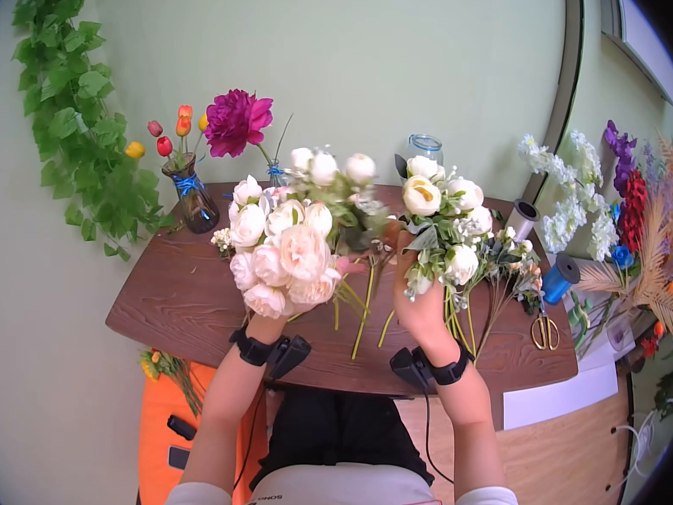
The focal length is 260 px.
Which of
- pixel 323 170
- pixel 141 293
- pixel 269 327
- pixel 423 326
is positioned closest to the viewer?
pixel 323 170

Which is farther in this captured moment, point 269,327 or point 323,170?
point 269,327

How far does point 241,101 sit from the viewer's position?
41.0 centimetres

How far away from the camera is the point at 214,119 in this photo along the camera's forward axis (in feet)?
1.405

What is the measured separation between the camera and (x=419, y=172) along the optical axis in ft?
0.632

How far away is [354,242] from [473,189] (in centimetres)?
14.2

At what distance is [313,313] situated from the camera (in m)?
0.498

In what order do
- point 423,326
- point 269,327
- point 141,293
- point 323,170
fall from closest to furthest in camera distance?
1. point 323,170
2. point 423,326
3. point 269,327
4. point 141,293

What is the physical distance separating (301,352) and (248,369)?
7.2cm

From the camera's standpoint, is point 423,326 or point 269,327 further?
point 269,327

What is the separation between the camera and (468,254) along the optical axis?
172 mm

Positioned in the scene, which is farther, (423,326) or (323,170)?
(423,326)

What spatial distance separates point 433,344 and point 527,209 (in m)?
0.584

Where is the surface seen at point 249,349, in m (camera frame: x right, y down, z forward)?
(-0.104, 0.118, 0.290)

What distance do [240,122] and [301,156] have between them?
0.283 meters

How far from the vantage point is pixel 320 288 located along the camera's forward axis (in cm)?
18.8

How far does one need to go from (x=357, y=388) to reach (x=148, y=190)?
0.830 metres

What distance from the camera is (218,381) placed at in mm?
285

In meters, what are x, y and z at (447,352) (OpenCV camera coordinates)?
(0.123, 0.108, 0.254)

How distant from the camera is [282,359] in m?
0.316

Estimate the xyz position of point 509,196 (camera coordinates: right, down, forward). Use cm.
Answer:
(59.0, -18.5, 73.7)

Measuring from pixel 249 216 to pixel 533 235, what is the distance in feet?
2.793

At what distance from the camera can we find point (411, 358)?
0.298 metres
